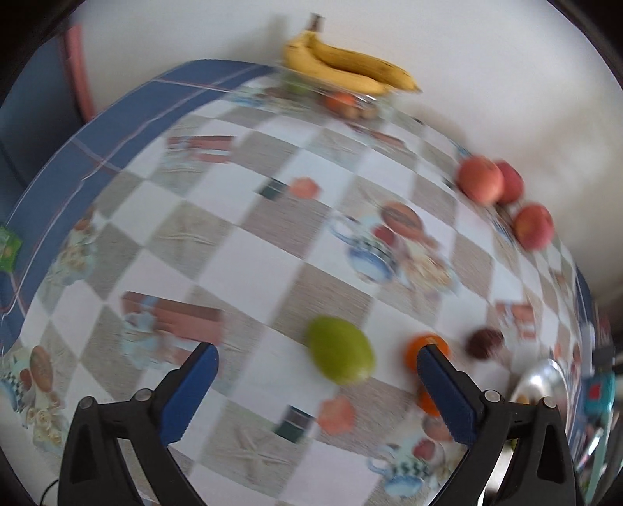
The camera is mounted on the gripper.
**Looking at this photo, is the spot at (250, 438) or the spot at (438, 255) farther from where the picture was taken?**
spot at (438, 255)

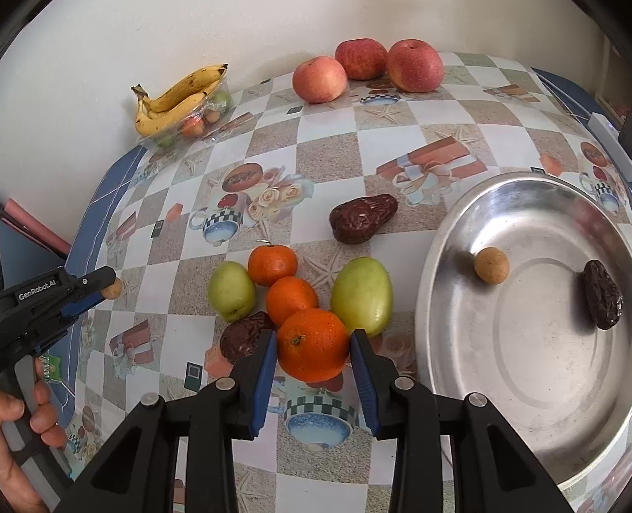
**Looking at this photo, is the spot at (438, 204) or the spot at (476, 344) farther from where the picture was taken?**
spot at (438, 204)

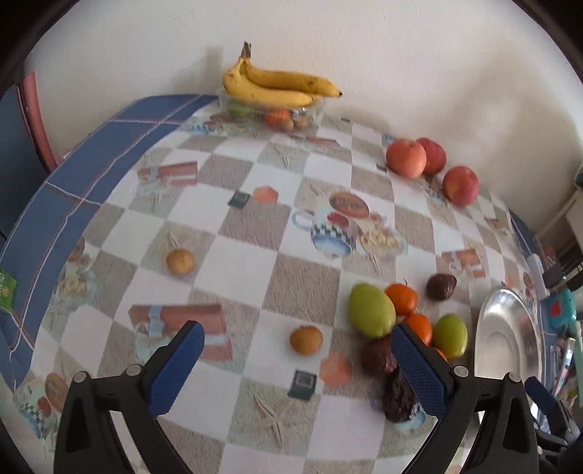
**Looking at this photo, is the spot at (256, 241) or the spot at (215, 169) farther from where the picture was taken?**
spot at (215, 169)

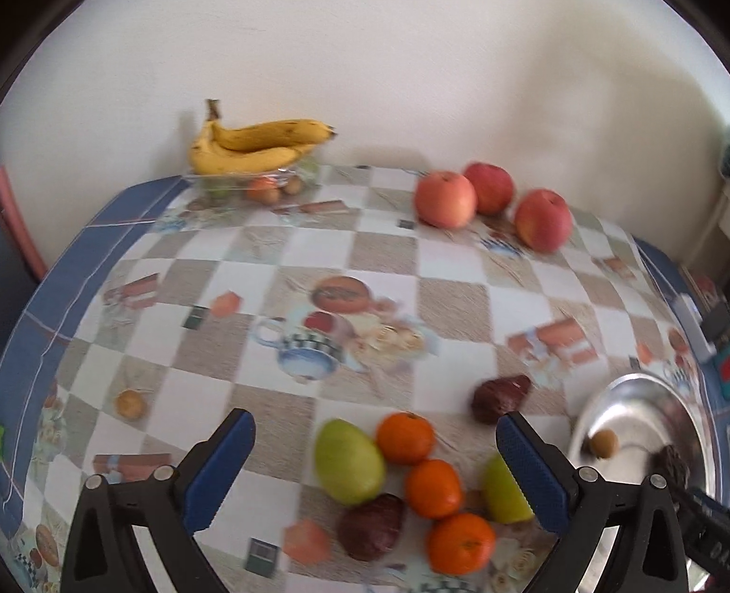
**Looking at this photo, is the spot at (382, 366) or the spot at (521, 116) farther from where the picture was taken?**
spot at (521, 116)

